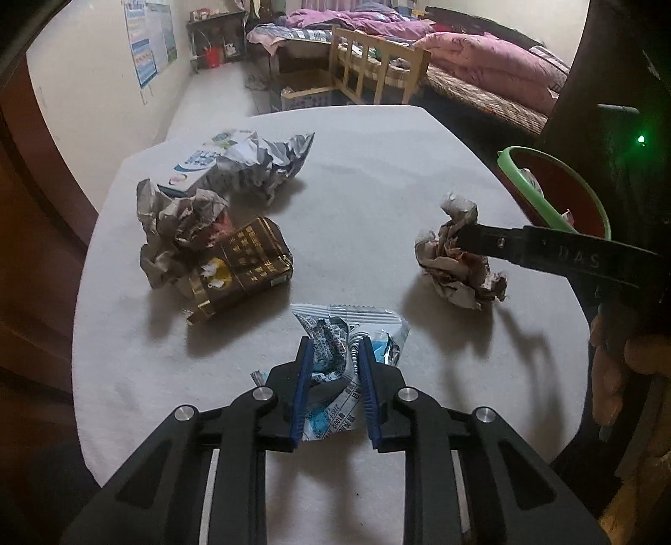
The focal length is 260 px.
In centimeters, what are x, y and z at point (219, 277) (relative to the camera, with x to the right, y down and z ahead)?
(-8.1, -0.4, 16.7)

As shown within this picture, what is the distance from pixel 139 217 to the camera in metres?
0.13

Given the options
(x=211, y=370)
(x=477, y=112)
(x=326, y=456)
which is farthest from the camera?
(x=477, y=112)

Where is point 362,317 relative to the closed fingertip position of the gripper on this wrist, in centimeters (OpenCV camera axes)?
(1.5, -1.7, 0.4)

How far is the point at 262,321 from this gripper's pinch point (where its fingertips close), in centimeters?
7.1

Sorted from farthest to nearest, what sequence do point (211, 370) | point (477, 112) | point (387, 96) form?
point (387, 96)
point (477, 112)
point (211, 370)

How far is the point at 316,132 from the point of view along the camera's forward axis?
0.30m

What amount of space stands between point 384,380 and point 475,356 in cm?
13.0

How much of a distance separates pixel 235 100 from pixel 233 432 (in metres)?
1.89

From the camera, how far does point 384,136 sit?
309mm

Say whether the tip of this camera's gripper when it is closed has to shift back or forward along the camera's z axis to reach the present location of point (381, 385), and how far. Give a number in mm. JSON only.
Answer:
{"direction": "back", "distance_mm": 48}

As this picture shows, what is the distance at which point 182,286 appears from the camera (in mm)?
168

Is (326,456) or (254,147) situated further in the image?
(254,147)

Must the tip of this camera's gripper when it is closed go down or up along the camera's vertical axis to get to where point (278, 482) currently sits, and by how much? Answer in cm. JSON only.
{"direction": "down", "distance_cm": 9.2}

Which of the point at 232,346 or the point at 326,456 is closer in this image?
the point at 326,456

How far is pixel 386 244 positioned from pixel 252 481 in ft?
0.66

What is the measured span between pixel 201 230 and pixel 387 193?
180mm

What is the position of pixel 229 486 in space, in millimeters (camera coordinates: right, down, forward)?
(-23, 45, 40)

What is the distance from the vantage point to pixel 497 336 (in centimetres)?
18.3

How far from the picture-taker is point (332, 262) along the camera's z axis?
8.11 inches

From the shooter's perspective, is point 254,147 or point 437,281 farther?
point 254,147

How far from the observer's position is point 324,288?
194mm

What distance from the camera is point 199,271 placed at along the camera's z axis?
6.62 inches

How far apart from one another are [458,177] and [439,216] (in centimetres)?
9.1

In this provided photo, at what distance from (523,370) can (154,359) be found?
0.30 metres

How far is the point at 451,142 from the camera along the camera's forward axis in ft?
1.07

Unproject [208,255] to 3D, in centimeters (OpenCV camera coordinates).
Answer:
(-9.4, -2.1, 17.4)
